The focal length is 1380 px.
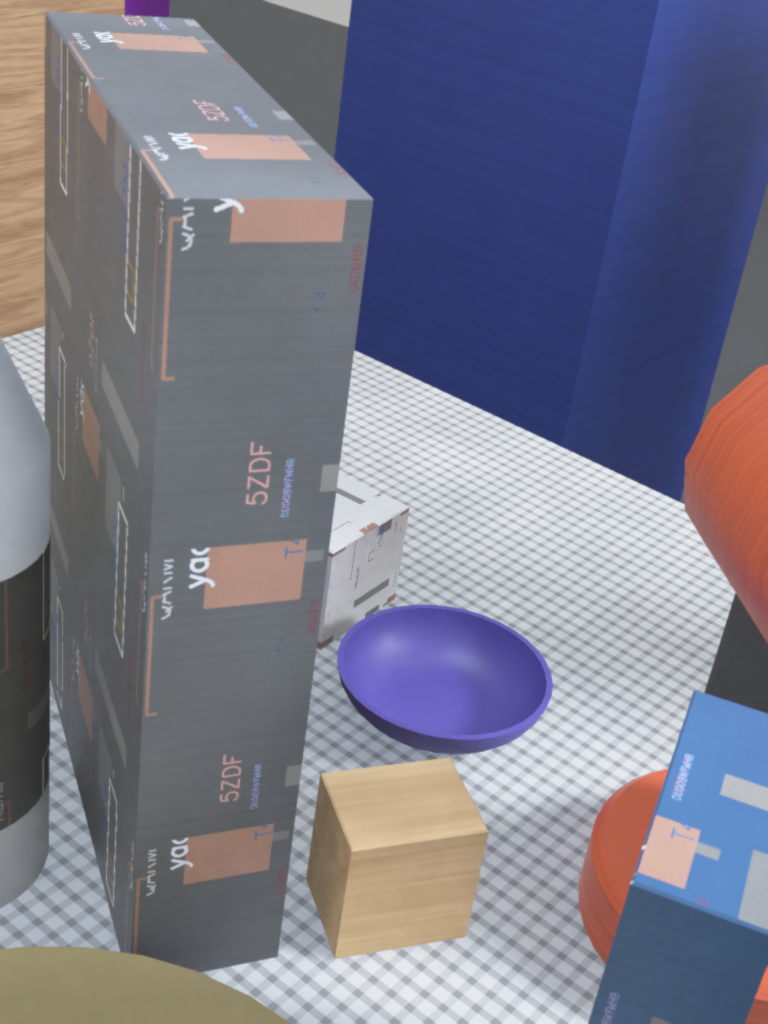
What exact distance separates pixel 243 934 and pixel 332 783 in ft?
0.209

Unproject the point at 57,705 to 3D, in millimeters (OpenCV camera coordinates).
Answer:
(-149, 88, 628)

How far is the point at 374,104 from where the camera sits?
184.4 centimetres

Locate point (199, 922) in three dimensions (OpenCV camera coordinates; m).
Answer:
(-0.067, 0.148, 0.497)

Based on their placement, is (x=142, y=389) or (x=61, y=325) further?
(x=61, y=325)

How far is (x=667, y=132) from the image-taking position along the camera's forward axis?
1.691 metres

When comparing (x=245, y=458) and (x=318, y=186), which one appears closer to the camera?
(x=318, y=186)

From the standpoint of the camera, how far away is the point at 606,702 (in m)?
0.686

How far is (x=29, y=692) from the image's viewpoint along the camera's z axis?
0.489 m

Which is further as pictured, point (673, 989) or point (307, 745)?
point (307, 745)

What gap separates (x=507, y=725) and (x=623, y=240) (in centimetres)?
118.3

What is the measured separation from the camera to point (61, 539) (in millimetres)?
575

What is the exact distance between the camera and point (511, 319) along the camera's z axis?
1816mm

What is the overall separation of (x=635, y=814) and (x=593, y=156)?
123.4 centimetres

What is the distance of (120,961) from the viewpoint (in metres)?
0.484

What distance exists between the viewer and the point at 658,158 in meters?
1.701

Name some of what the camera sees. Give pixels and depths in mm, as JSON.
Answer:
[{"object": "block", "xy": [394, 856], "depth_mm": 505}]

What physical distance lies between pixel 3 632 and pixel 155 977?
0.132 meters
